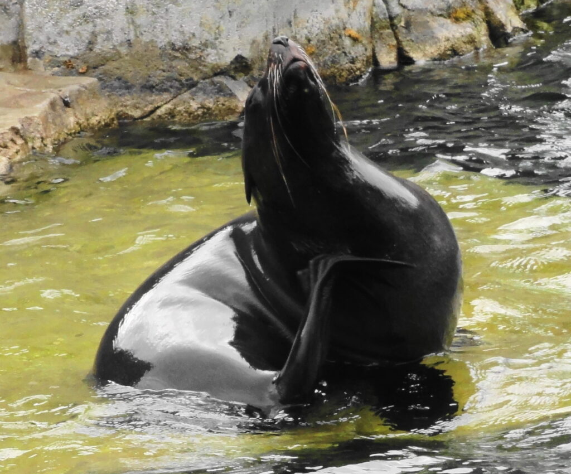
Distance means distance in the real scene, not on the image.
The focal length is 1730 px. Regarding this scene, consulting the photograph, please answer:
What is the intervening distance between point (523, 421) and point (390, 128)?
1101cm

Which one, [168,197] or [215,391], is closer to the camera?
[215,391]

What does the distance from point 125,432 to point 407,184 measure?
170 centimetres

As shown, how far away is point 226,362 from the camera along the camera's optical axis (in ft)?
22.2

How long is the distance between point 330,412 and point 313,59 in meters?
13.8

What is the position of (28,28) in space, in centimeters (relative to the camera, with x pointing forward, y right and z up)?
(1859, -276, 224)

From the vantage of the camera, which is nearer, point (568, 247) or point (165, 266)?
point (165, 266)

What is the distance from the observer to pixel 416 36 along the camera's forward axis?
21328mm

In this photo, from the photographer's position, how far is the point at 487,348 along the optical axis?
767cm

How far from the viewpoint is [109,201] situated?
14.2 meters

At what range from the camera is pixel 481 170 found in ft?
46.4

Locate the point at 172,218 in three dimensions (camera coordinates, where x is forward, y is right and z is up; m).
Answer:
(12.98, -0.85, 0.14)

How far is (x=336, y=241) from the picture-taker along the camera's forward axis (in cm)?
675

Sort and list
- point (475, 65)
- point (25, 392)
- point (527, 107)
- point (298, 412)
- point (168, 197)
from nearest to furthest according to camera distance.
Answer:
1. point (298, 412)
2. point (25, 392)
3. point (168, 197)
4. point (527, 107)
5. point (475, 65)

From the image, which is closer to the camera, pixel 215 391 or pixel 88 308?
pixel 215 391

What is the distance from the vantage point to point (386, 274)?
6773mm

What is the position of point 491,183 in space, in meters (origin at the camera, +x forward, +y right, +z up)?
(13.47, 1.60, 0.41)

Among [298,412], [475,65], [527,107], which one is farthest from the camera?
[475,65]

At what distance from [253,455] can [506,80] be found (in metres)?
14.0

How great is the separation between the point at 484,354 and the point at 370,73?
530 inches

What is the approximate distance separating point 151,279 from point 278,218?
1002 mm

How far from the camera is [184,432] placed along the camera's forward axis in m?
6.24

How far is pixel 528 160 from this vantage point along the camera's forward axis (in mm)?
14328
